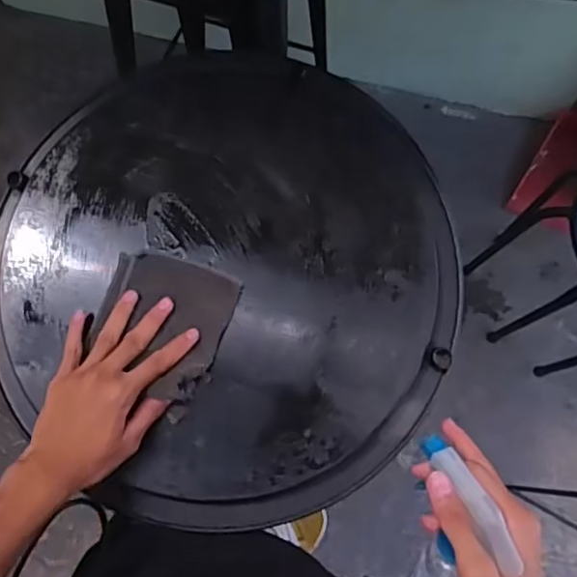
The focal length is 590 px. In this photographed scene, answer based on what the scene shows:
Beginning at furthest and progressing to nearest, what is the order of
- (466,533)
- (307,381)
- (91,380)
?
(307,381)
(91,380)
(466,533)

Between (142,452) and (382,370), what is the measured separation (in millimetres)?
223

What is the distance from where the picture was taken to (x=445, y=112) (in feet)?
5.31

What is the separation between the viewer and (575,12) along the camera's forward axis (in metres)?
1.34

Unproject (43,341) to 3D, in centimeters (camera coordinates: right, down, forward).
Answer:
(-23.1, 5.0, 54.1)

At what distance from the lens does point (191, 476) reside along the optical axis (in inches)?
20.62

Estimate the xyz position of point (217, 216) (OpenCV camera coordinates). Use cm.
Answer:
(-6.9, -7.0, 56.6)

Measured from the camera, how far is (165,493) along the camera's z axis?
52.1cm

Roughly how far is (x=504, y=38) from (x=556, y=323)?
0.69m

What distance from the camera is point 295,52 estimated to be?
1.42 metres

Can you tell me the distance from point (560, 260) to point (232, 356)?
121.7 centimetres

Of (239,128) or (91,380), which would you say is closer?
(91,380)

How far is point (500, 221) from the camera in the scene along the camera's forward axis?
152.7cm

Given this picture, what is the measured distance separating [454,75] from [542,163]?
1.026 ft

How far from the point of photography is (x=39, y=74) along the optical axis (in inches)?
60.18

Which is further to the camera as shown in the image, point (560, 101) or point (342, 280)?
point (560, 101)

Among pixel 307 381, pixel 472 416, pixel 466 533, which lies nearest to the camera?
pixel 466 533

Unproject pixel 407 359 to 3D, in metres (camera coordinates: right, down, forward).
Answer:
(0.103, 0.060, 0.544)

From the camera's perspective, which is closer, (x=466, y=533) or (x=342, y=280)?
(x=466, y=533)

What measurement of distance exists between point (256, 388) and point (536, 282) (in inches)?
46.53

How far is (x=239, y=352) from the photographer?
21.39 inches

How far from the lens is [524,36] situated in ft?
4.66

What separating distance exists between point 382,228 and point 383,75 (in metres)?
1.12
